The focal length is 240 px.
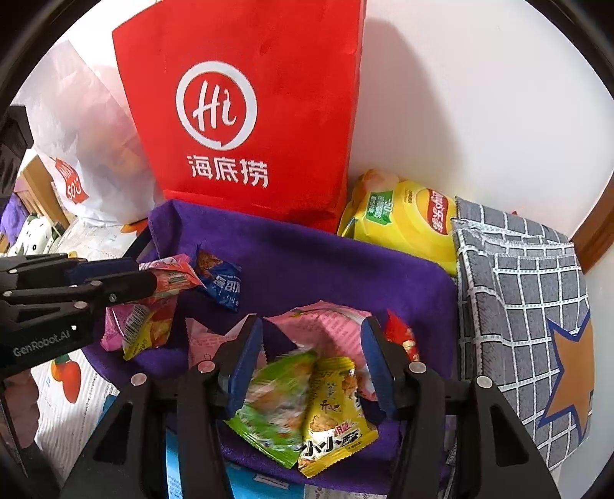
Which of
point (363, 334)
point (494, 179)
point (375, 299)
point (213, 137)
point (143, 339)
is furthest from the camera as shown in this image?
point (494, 179)

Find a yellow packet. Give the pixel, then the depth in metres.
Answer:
(334, 415), 0.121 metres

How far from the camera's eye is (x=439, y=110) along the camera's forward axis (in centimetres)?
20.0

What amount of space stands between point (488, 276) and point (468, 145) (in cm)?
16.7

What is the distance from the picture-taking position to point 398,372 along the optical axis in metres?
0.073

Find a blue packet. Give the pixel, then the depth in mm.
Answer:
(223,284), 202 mm

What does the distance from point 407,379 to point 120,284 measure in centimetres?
15.3

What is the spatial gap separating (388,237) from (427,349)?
11.5 cm

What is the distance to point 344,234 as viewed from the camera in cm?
24.0

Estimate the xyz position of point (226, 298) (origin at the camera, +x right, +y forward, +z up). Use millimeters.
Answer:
(-77, 201, -34)

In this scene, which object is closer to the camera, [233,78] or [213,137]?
[233,78]

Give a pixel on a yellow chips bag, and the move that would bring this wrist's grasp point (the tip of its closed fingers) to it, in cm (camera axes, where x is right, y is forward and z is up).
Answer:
(407, 219), offset (10.0, 10.7, 8.1)

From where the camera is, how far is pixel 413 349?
0.139 meters

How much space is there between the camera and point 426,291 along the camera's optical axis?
0.203 meters

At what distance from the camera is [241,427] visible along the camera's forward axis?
0.370 ft

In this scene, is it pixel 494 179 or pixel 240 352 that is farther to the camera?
pixel 494 179

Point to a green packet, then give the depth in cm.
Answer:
[278, 407], 12.0 cm

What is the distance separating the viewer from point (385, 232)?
9.11 inches

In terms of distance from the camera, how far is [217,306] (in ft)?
0.686

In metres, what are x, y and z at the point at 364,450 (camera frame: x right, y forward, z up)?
(0.040, 0.136, -0.147)

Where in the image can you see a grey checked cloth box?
(526,315)

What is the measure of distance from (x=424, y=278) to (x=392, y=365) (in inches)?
6.01
